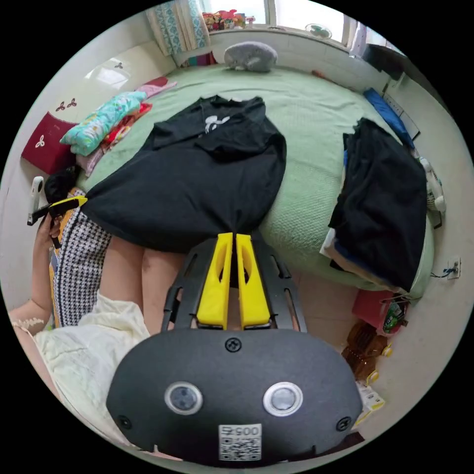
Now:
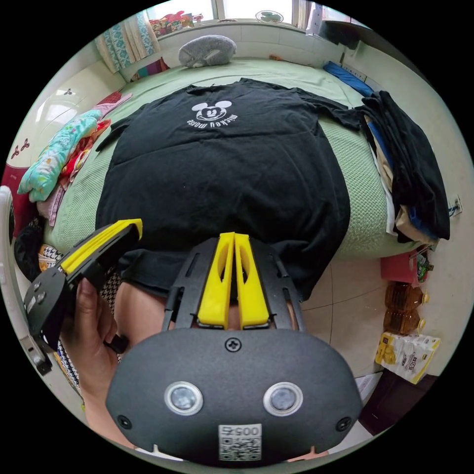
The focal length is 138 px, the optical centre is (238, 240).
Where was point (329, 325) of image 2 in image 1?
hidden
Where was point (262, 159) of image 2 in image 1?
[223, 171]
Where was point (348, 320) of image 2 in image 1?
hidden
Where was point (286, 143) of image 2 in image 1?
[247, 161]
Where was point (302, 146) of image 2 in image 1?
[258, 165]
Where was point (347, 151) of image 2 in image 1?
[306, 173]
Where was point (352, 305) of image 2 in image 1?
[311, 325]
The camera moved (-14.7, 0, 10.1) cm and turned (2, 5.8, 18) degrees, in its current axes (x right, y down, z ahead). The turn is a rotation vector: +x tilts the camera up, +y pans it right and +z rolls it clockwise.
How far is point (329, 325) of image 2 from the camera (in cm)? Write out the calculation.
Match in image 1: hidden, so can't triangulate
Depth ≈ 52.0 cm
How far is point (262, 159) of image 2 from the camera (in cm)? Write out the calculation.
Match in image 1: (223, 171)
Lens distortion: too large to triangulate
Depth ≈ 19.3 cm
